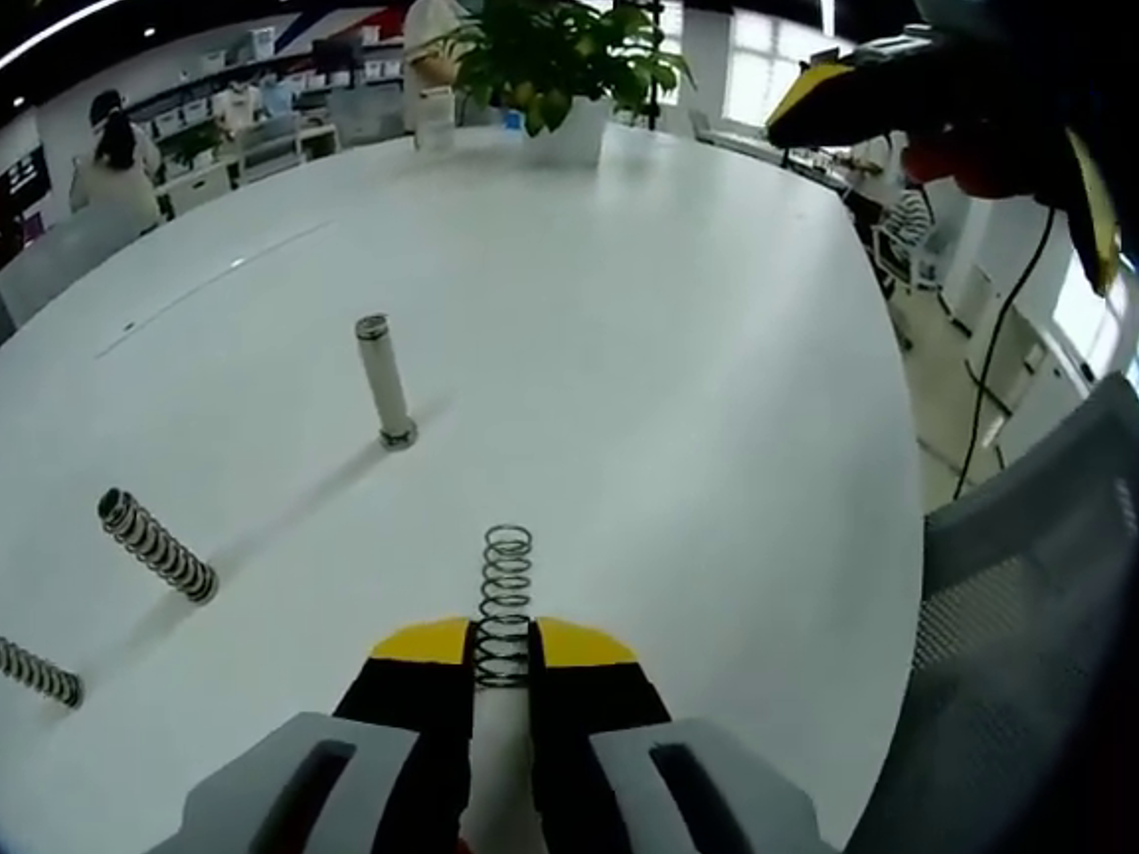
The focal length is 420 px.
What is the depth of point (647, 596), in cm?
12.8
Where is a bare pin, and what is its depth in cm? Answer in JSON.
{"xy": [384, 382], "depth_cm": 15.0}
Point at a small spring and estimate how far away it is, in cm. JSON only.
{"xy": [505, 592], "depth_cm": 13.0}
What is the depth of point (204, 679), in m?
0.098
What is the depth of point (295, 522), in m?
0.146
